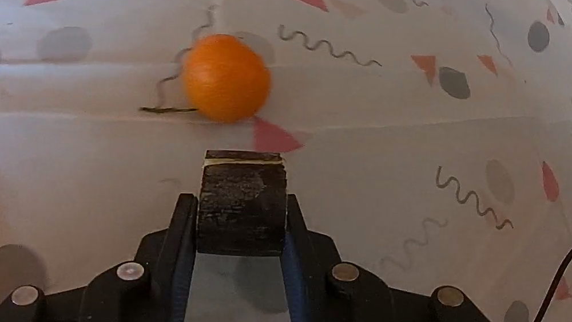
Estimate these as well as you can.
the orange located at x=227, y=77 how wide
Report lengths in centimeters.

4.0

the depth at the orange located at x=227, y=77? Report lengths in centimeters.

14.4

